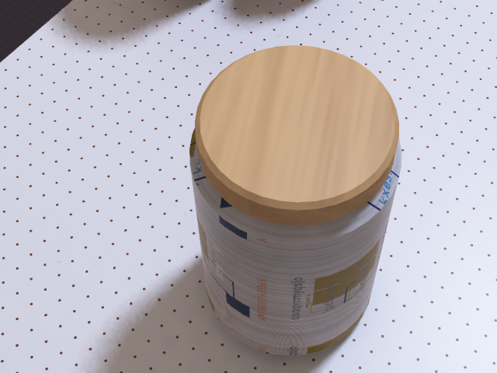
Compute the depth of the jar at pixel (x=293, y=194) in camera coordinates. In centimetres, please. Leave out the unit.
30.5
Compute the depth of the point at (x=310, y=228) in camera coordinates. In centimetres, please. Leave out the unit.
31.6
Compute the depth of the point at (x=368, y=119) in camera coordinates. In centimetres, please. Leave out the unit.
32.2
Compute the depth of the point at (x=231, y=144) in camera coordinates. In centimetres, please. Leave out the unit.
31.7
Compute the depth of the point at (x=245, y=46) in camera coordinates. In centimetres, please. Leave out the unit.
52.1
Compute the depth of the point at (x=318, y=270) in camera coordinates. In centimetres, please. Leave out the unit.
33.7
